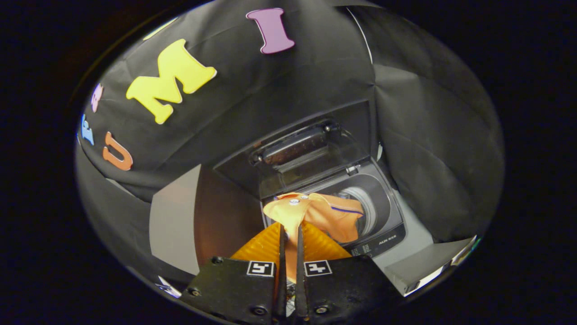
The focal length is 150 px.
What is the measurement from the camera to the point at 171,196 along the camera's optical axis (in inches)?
10.01

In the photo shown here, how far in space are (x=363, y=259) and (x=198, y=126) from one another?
652 millimetres

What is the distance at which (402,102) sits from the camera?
1.322ft

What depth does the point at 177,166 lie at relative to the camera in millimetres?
617

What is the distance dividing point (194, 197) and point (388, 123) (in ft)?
2.577

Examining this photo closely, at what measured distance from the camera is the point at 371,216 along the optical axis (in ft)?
1.096

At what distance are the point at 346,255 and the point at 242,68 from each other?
558mm

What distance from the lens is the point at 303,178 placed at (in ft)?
1.337

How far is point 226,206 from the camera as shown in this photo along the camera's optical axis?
1.016 feet

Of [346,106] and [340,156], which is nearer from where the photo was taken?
[346,106]

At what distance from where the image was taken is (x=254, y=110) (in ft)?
1.728

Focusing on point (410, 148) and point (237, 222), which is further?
point (410, 148)

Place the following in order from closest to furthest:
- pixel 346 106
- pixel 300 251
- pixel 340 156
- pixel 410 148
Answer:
1. pixel 300 251
2. pixel 346 106
3. pixel 340 156
4. pixel 410 148

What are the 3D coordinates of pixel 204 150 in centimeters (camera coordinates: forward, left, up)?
(60.5, 42.2, 7.3)

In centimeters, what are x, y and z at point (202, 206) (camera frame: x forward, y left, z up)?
(24.2, 18.3, -10.0)

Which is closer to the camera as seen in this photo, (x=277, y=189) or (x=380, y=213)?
(x=380, y=213)

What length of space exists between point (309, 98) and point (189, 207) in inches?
23.25

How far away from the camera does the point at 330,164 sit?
378 mm

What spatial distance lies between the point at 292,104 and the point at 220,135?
1.127ft

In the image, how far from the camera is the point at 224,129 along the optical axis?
1.809ft

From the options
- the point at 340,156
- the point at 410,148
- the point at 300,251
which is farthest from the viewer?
the point at 410,148

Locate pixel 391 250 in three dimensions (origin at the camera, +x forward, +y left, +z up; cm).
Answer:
(24.0, -25.7, -25.9)

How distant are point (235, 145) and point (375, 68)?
752mm
